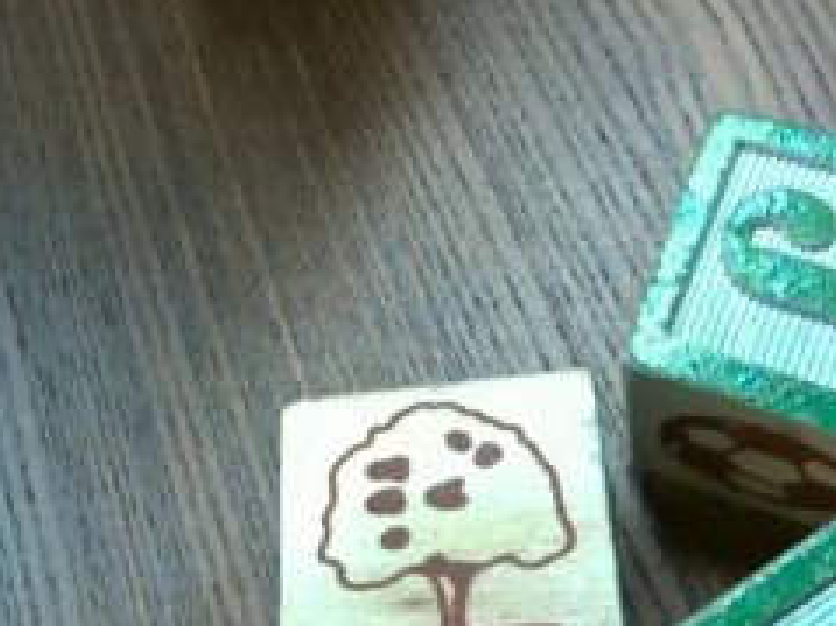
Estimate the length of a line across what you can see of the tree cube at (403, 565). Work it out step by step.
Actual span ≈ 2.9 cm
Opposite edges: (282, 576), (613, 546)
Apparent span = √((613 − 282)² + (576 − 546)²) = 332 px
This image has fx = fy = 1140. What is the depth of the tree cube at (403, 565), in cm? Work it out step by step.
Depth = focal length × actual span / apparent span = 1140 × 2.9 / 332 = 10.0 cm
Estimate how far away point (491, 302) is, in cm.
14.3
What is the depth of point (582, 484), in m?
0.100
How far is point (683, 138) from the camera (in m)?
0.148
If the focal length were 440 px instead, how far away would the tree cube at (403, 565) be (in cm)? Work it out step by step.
Depth = focal length × actual span / apparent span = 440 × 2.9 / 332 = 3.8 cm
